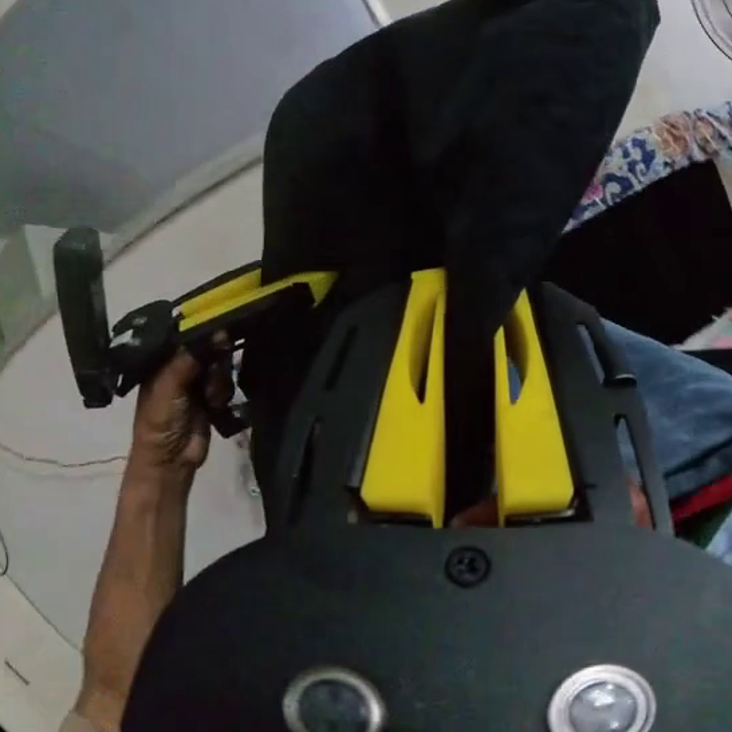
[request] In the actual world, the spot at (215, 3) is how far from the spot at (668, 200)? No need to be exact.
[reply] 166cm
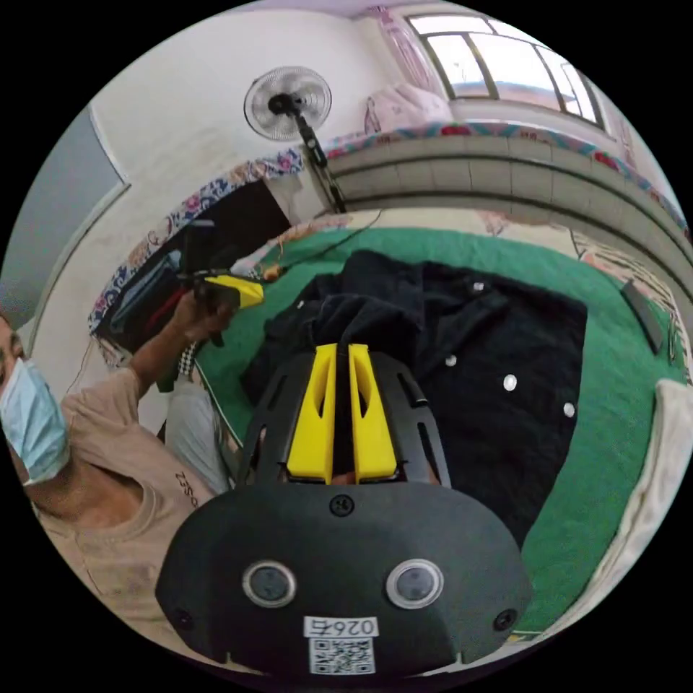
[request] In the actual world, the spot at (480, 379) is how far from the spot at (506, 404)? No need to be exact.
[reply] 6cm
